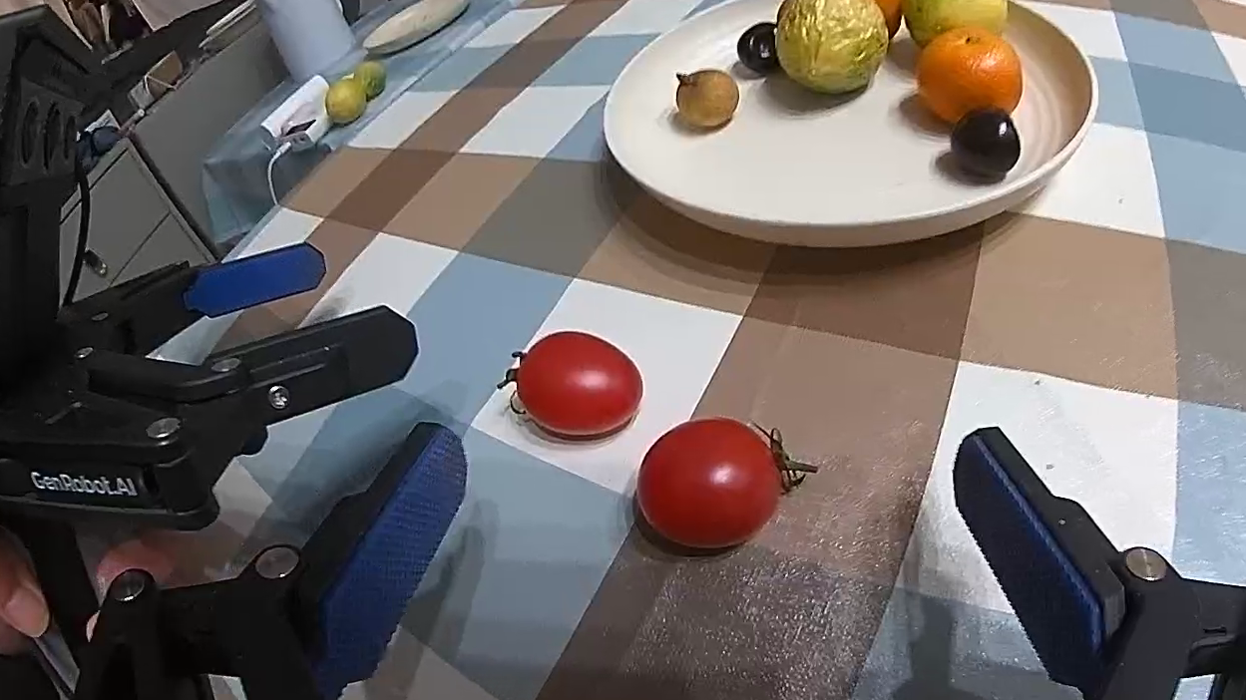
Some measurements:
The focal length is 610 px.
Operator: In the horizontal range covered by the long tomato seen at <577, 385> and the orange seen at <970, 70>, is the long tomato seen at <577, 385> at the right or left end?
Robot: Left.
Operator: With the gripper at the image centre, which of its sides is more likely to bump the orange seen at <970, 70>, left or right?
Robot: Right.
